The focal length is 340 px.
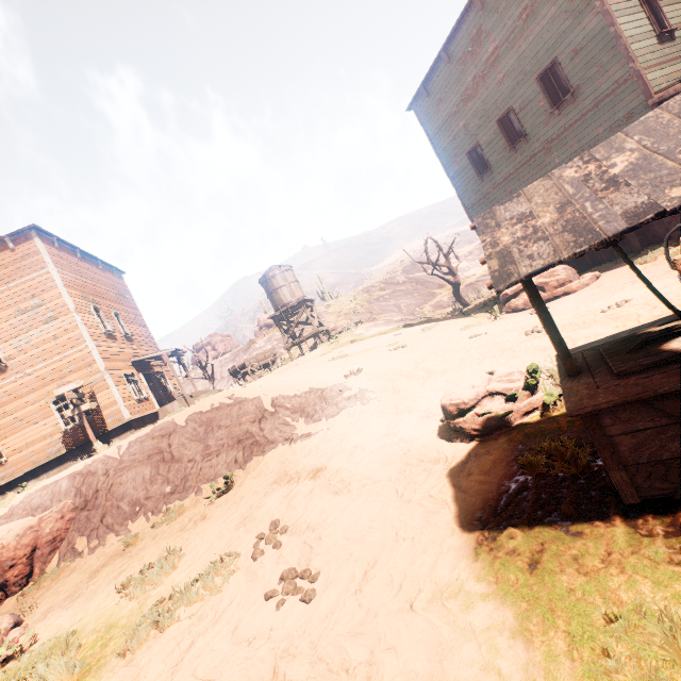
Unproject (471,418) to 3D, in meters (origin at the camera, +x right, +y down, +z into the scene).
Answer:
(1.74, 1.03, 4.50)

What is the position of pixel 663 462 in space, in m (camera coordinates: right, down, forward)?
(2.12, 0.80, 2.24)

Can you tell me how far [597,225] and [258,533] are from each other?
5.41 meters

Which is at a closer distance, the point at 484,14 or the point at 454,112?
the point at 484,14

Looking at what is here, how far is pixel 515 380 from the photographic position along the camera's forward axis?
185 inches

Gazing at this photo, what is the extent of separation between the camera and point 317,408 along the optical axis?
32.5 feet

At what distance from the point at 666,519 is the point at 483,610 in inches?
51.5

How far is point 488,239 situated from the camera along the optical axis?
104 inches

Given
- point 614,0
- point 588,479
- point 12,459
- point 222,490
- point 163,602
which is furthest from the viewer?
point 12,459

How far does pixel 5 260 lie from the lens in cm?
1594

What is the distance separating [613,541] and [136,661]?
14.9 ft

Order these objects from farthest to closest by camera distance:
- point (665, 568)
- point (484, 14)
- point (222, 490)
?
point (484, 14) → point (222, 490) → point (665, 568)

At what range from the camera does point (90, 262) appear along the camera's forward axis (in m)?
20.4

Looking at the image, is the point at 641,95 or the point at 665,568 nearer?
the point at 665,568

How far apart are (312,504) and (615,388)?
416 cm

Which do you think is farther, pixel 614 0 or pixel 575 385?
pixel 614 0

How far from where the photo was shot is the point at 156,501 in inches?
366

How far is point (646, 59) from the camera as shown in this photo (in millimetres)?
10008

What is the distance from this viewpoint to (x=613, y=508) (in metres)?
2.45

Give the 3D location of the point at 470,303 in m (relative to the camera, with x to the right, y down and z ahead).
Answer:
(10.01, -2.82, 26.16)

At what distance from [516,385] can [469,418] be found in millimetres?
779

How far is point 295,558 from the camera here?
3.89m

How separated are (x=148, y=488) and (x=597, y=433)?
35.9 feet
